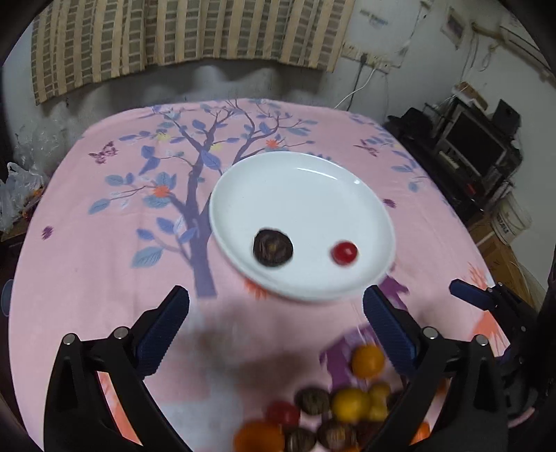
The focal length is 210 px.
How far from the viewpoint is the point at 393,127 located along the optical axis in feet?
3.546

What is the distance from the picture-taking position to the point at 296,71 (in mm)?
806

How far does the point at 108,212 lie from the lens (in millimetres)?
241

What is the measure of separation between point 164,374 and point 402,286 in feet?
1.030

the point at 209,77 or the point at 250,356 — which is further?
the point at 209,77

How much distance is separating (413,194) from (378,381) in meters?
0.380

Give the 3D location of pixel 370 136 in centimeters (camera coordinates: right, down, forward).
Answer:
(27.6, -26.9, 53.7)

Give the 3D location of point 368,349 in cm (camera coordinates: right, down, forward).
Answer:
(9.5, 12.4, 18.0)

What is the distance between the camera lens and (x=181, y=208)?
10.84 inches

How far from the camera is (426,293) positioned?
257mm

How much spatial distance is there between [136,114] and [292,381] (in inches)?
24.34

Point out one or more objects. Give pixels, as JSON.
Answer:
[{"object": "white bucket", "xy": [514, 218]}]

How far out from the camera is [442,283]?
27.1 cm

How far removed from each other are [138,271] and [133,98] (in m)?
0.916

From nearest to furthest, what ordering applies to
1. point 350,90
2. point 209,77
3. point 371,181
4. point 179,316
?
point 179,316 < point 371,181 < point 209,77 < point 350,90

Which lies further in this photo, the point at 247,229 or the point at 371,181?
the point at 371,181

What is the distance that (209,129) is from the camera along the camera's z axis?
0.396m

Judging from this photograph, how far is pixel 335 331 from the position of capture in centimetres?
21.1
